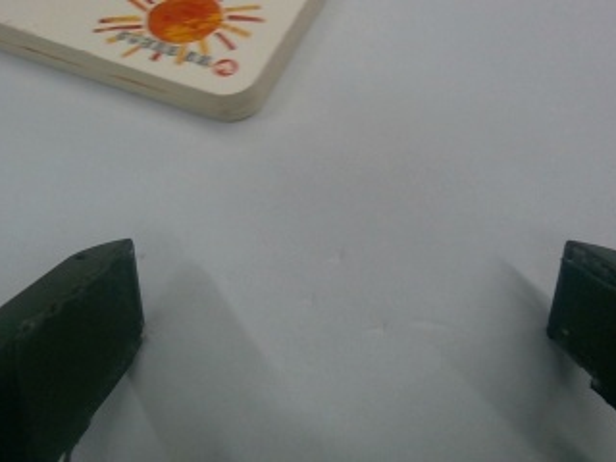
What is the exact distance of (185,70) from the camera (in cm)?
11.7

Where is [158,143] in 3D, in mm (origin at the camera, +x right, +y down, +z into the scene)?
(-43, -25, 120)

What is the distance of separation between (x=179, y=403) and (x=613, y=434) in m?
0.091

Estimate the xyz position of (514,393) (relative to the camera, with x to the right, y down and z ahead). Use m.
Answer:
(0.045, 0.035, 0.090)

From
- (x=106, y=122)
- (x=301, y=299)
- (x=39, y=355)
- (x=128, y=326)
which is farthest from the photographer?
(x=106, y=122)

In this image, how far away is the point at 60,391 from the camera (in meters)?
0.061

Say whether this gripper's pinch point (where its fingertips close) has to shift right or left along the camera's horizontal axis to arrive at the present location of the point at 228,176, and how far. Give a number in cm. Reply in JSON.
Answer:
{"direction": "left", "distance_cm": 3.0}

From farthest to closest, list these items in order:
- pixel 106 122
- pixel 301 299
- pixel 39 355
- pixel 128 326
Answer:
pixel 106 122
pixel 301 299
pixel 128 326
pixel 39 355

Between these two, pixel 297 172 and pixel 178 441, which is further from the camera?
pixel 297 172

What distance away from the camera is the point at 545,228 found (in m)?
0.108

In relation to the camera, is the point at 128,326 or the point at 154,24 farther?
the point at 154,24

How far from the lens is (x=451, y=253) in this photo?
10.5 cm

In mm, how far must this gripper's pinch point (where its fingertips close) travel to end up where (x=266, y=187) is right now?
27

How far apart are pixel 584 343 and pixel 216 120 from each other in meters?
0.105

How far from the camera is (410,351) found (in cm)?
9.4

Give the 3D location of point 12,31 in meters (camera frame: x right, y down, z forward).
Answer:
(-0.089, -0.060, 0.125)

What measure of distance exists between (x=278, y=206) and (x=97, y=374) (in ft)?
0.189

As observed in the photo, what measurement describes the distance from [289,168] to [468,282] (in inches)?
2.16

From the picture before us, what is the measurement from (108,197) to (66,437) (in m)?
0.066

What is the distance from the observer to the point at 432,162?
11.7 cm

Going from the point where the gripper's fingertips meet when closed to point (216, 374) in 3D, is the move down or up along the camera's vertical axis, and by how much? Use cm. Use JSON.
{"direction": "down", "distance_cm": 2.5}

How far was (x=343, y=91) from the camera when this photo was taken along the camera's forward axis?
0.128 m

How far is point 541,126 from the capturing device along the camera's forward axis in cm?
12.2

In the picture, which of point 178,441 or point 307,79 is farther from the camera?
point 307,79

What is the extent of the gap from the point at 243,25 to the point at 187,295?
82 millimetres

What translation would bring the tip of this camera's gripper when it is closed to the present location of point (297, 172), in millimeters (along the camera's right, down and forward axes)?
(-12, -23, 3)

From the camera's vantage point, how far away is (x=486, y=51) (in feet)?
0.447
